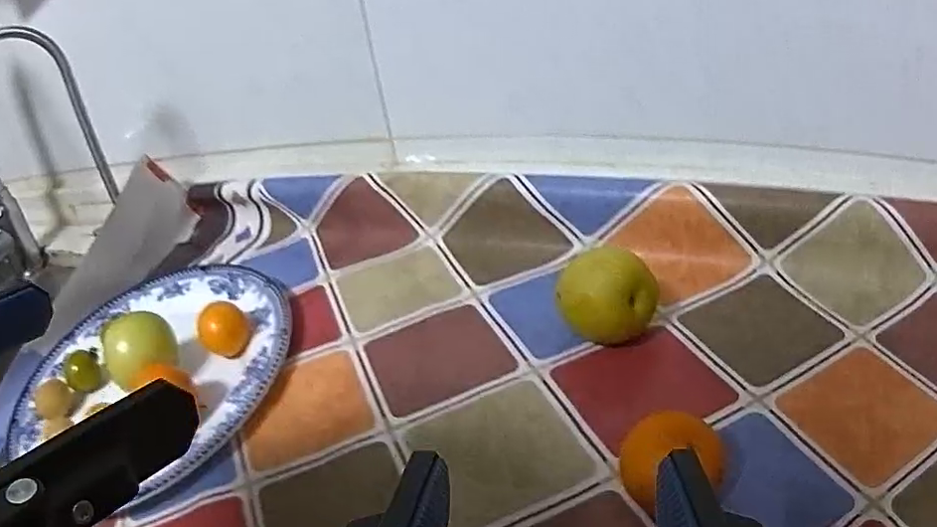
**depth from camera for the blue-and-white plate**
about 30.0 centimetres

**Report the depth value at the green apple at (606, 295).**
about 28.7 centimetres

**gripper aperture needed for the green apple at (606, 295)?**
about 4.9 centimetres

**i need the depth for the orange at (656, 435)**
about 22.1 centimetres

